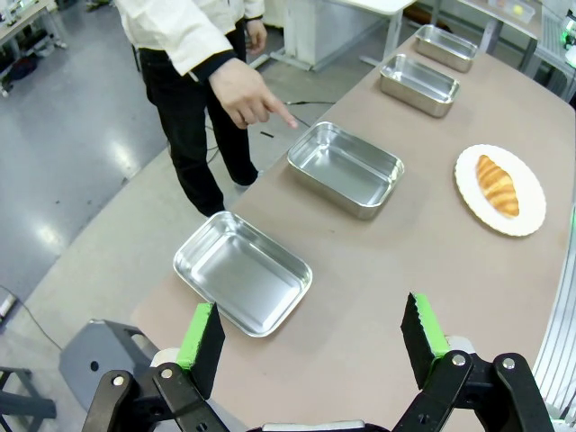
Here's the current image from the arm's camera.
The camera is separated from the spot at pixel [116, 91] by 7ft.
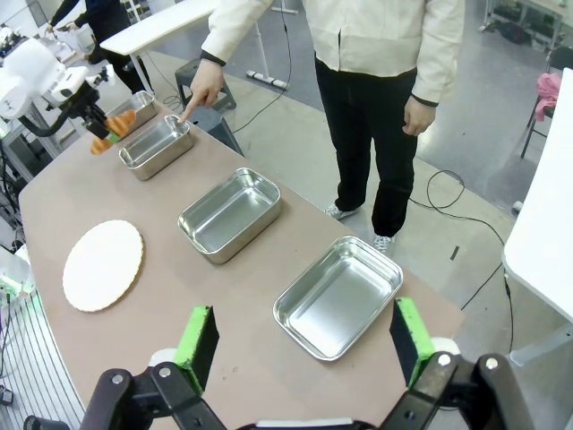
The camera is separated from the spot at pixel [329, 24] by 2ft.
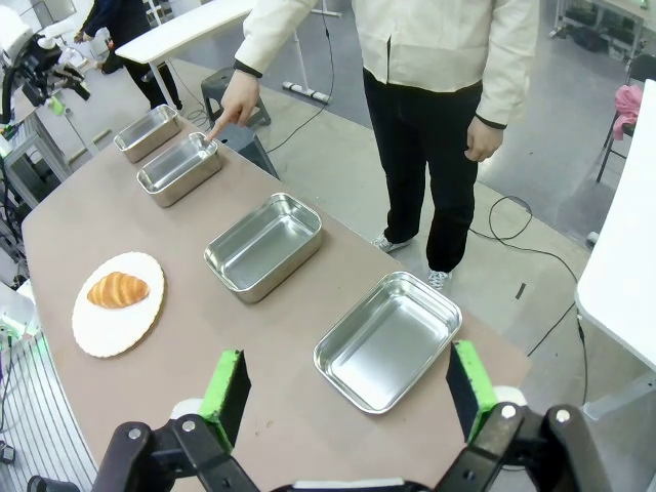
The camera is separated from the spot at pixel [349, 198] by 6ft.
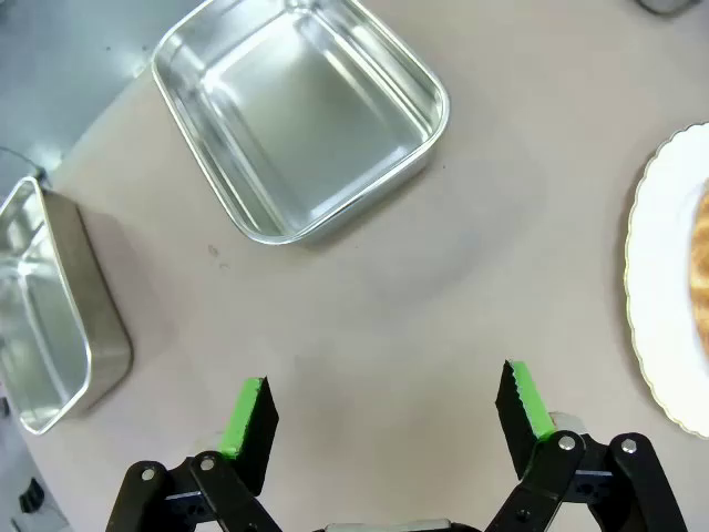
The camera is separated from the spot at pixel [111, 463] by 1ft.
